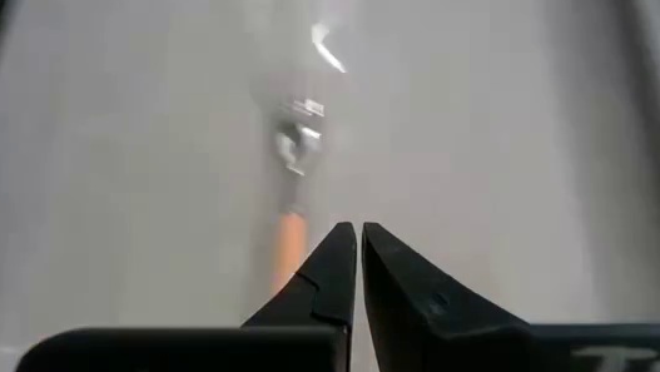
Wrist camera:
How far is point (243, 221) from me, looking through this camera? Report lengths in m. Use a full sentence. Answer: The depth of point (243, 221) is 0.19 metres.
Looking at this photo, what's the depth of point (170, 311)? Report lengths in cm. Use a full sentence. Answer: The distance between the lens and point (170, 311) is 19 centimetres.
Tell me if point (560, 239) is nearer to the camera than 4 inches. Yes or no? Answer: no
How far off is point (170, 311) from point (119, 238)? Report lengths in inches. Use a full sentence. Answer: The actual distance between point (119, 238) and point (170, 311) is close to 2 inches.
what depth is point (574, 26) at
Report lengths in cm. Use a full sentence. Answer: Along the camera's viewing axis, point (574, 26) is 21 centimetres out.
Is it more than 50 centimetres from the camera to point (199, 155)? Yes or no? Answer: no
